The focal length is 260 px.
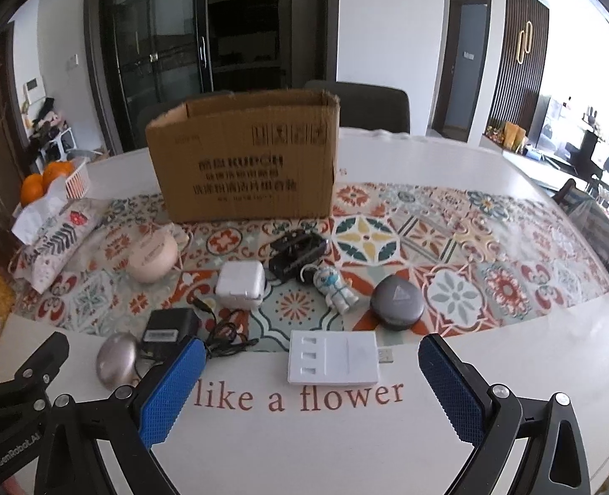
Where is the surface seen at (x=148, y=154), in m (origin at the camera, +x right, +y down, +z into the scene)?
(-0.434, -0.264, 0.592)

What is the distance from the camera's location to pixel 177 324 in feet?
0.665

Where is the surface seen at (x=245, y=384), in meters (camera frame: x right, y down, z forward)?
(-0.052, 0.116, 0.196)

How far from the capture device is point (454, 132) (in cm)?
299.0

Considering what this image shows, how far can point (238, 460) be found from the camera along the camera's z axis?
147mm

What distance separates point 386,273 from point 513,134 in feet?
8.567

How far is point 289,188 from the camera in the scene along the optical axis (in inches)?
12.41

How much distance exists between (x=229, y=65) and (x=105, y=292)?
11.105 ft

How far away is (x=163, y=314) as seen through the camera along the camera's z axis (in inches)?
8.39

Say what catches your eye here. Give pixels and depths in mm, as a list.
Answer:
- open brown cardboard box (244, 162): 286 mm
- pink round case (152, 256): 258 mm

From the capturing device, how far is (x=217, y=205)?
0.330 meters

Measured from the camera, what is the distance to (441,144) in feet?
2.014

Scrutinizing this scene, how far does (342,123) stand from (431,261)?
647mm

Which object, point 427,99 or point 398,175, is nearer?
point 398,175

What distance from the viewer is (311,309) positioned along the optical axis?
0.252 metres

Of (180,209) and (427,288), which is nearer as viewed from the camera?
(427,288)

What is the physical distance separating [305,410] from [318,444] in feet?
0.103

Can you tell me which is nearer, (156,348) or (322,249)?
(156,348)
